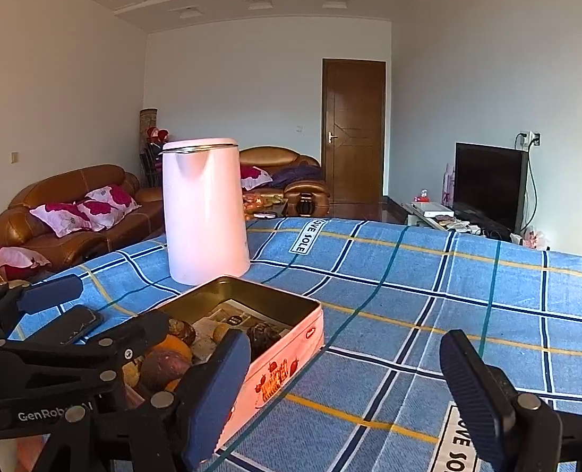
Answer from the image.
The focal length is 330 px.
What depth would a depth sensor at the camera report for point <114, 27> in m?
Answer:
3.103
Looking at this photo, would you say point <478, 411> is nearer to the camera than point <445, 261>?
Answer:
Yep
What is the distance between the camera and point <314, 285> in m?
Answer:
0.461
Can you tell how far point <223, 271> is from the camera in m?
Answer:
0.493
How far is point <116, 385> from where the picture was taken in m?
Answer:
0.109
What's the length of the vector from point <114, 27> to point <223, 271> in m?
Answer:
4.389
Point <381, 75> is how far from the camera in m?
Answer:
4.045
